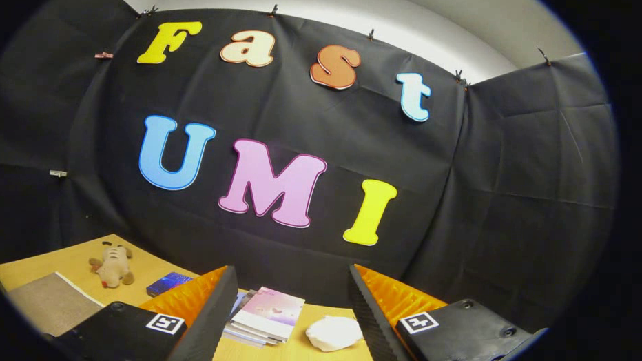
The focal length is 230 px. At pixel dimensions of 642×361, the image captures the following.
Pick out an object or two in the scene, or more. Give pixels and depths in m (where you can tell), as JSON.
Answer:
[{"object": "plush toy", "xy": [112, 265]}, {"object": "grey mat", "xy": [53, 302]}, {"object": "crumpled white wad", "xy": [334, 333], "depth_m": 0.469}, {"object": "small blue box", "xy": [169, 282], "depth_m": 0.530}]

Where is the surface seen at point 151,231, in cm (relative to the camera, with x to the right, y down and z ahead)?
(-72.5, 26.3, 75.5)

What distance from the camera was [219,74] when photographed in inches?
30.50

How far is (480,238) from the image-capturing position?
2.408ft

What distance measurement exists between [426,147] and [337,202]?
1.627 ft

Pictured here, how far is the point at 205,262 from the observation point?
785 millimetres

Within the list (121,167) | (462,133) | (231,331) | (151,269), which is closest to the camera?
(231,331)

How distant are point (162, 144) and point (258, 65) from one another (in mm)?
549

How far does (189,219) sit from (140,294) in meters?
0.410

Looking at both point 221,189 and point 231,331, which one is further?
point 221,189

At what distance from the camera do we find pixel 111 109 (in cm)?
69.8

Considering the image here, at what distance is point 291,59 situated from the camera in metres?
0.813

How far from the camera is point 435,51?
995 mm

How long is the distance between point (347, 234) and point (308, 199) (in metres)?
0.233

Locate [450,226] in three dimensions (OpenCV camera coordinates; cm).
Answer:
(60.2, 24.1, 90.7)

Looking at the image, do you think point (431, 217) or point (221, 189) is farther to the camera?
point (431, 217)

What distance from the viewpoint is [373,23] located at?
92.7 cm

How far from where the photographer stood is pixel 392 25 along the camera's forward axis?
95.0cm
